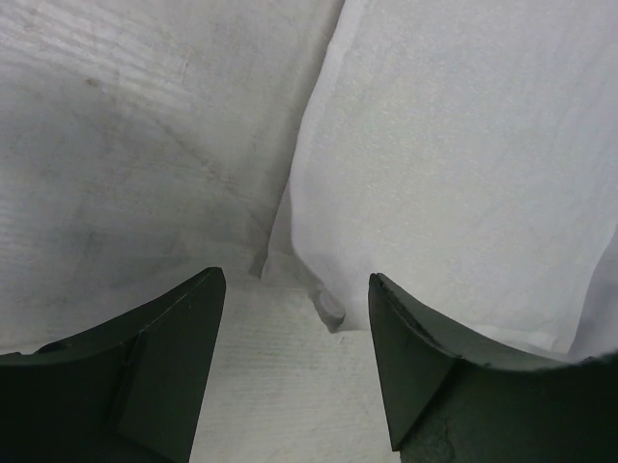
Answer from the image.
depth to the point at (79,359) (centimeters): 6.2
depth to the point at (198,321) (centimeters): 11.9
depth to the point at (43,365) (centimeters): 5.3
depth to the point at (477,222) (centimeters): 25.0
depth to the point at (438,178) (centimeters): 21.9
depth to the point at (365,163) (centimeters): 18.8
